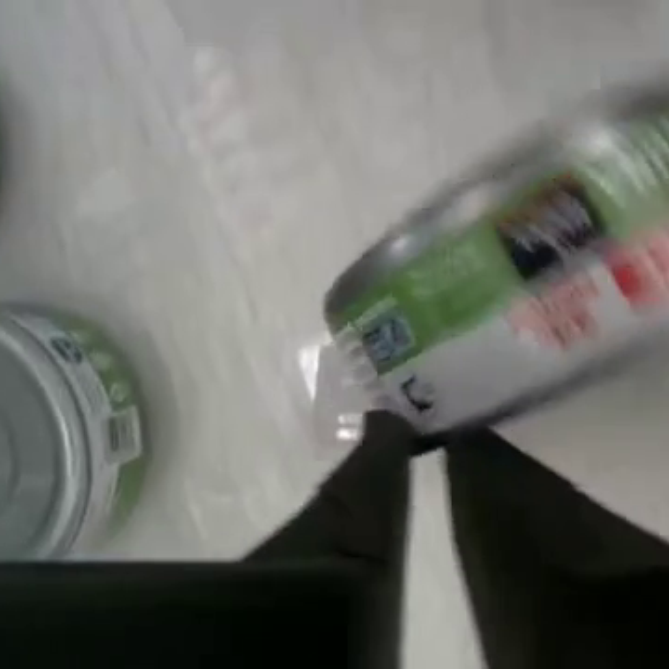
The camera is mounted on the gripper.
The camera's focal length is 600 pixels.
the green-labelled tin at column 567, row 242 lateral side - Right
